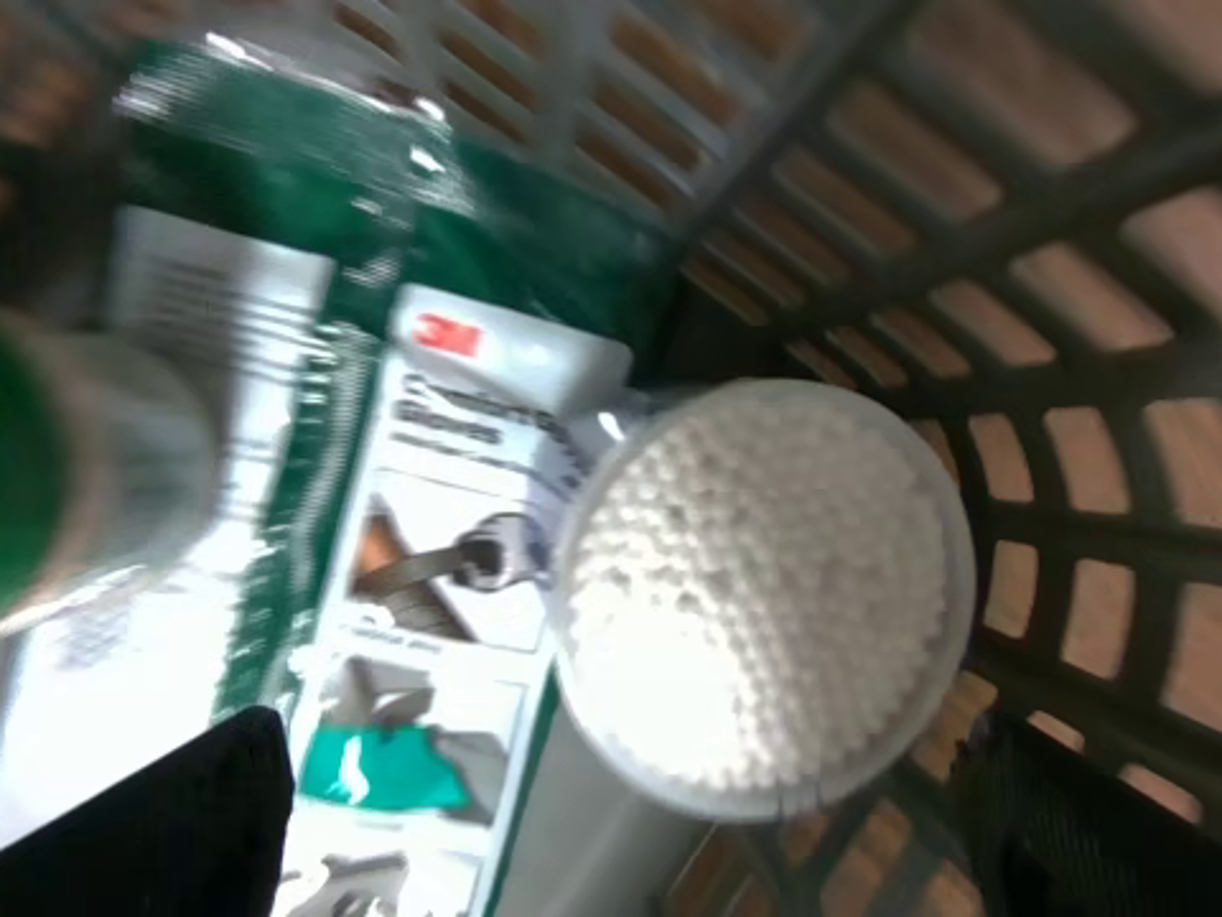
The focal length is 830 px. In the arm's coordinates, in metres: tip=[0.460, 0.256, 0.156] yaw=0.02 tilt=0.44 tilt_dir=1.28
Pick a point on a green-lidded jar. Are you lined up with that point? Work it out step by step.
Green-lidded jar: at (8, 441)
Where the gripper would land: (576, 640)
Gap right in the image ≈ -0.092 m
Gap up in the image ≈ 0.034 m
Image right, in the arm's axes = (cos(yaw), sin(yaw)) = (cos(0.02), sin(0.02)) = (1.000, 0.020)
Image up, in the arm's axes = (-sin(yaw), cos(yaw)) = (-0.020, 1.000)
Move = gap right × image right + gap up × image up = -0.092 × (1.000, 0.020) + 0.034 × (-0.020, 1.000) = (-0.093, 0.032) m
Target = tip + move = (0.460, 0.256) + (-0.093, 0.032) = (0.367, 0.288) m
Length of the move = √((-0.093)² + 0.032²) = 0.098 m
Lined up (within 0.02 m)? 0.098 ≥ 0.02, so no
